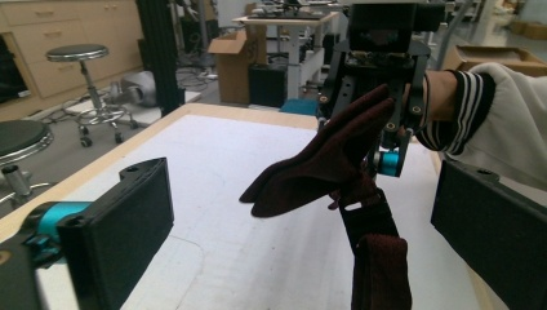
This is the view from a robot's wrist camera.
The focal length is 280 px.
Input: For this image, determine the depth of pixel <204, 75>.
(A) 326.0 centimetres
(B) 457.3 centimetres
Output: A
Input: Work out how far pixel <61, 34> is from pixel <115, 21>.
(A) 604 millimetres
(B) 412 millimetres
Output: A
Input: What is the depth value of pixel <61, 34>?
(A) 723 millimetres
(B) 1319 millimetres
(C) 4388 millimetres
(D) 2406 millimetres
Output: D
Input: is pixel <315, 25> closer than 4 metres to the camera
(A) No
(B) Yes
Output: B
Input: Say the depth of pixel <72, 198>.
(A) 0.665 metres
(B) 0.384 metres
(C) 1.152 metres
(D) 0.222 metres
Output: B
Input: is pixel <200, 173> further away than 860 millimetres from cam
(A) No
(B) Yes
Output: A
